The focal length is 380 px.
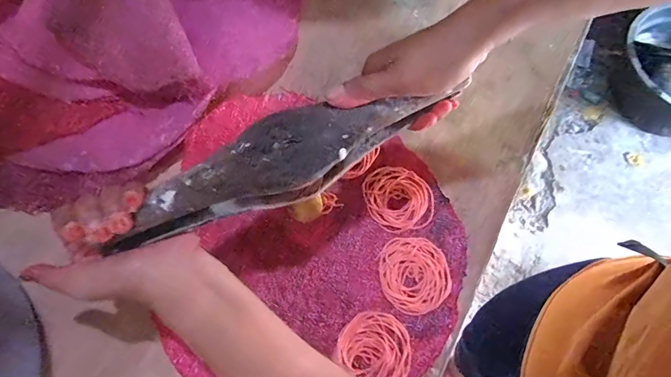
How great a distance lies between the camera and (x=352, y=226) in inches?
17.11

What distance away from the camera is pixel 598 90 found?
1.539m

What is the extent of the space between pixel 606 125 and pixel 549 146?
0.788ft

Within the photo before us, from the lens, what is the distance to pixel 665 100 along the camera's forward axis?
1325 mm

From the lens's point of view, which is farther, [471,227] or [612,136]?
[612,136]

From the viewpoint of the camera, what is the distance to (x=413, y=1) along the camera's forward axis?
0.552 metres

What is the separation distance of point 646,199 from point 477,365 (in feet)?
3.534

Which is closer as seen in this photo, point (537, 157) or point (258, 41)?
point (258, 41)

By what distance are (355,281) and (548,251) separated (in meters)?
1.190

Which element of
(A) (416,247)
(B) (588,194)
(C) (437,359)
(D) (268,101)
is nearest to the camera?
(C) (437,359)

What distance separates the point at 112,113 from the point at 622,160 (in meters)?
1.683

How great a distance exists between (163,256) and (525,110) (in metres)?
0.449

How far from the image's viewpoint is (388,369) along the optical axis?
0.372 metres

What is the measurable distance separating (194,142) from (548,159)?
4.650 ft

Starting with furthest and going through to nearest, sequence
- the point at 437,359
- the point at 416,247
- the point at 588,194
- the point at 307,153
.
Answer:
the point at 588,194
the point at 416,247
the point at 437,359
the point at 307,153

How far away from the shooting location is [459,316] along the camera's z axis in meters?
0.388

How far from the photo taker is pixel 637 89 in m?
1.390

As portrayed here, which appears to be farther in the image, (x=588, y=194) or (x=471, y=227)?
(x=588, y=194)

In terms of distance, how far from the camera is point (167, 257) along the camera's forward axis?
0.289 metres

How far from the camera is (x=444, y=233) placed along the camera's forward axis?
42.6cm

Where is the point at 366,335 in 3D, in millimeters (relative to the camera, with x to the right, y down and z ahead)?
(32, 148, 383)

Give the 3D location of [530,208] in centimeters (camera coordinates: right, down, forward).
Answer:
(72.0, 7.3, 140.4)

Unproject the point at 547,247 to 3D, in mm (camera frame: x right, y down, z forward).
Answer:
(750, 208, 1346)
